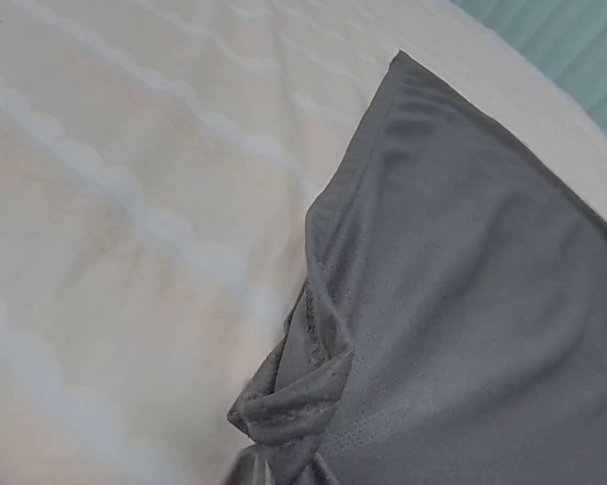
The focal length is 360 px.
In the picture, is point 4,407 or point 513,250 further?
point 513,250

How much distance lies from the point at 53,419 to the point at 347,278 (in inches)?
5.25

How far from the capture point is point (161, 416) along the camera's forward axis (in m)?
0.107

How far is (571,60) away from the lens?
1226 millimetres

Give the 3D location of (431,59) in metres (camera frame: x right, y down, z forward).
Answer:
(0.178, -0.254, 0.456)

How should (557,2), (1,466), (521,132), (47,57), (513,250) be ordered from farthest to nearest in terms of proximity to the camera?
(557,2)
(521,132)
(513,250)
(47,57)
(1,466)

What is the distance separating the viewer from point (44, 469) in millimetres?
85

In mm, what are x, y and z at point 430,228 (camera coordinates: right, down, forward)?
(80, -10, 220)

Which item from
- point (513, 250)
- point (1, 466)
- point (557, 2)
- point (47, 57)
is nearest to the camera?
point (1, 466)

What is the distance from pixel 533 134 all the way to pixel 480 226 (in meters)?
0.360

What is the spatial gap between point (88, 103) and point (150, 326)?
130 mm

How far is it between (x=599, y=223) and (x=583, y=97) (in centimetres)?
138.4

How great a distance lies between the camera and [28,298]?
0.349 ft

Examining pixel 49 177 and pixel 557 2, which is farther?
pixel 557 2

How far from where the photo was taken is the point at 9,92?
148 mm

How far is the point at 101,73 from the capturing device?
0.183m

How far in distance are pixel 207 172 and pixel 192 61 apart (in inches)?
4.16

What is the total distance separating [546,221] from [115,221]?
36.9 cm

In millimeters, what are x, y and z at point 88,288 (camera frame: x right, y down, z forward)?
(-80, 16, 118)

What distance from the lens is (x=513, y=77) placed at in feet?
2.239

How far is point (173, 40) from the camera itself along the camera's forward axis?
0.231 metres

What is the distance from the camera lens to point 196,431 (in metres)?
0.109

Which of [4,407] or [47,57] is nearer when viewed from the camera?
[4,407]
